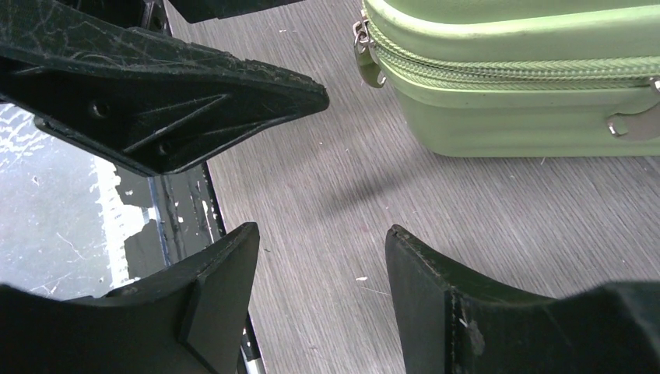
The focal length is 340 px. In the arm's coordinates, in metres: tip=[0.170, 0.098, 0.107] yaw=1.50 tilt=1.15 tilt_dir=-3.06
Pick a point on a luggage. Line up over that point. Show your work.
Luggage: pixel (521, 77)
Where the gripper would land: (366, 249)
Gap right in the picture ≈ 0.078 m
Gap up in the picture ≈ 0.042 m
Picture right, in the arm's axes = (cos(yaw), sin(yaw)) = (cos(1.50), sin(1.50)) = (0.071, 0.997)
Picture up, in the arm's axes = (-sin(yaw), cos(yaw)) = (-0.997, 0.071)
Move = gap right × picture right + gap up × picture up = 0.078 × (0.071, 0.997) + 0.042 × (-0.997, 0.071) = (-0.036, 0.081) m
Target = tip + move = (0.170, 0.098) + (-0.036, 0.081) = (0.134, 0.179) m
Distance to move = √((-0.036)² + 0.081²) = 0.089 m
Already lined up (within 0.02 m)? 0.089 ≥ 0.02, so no
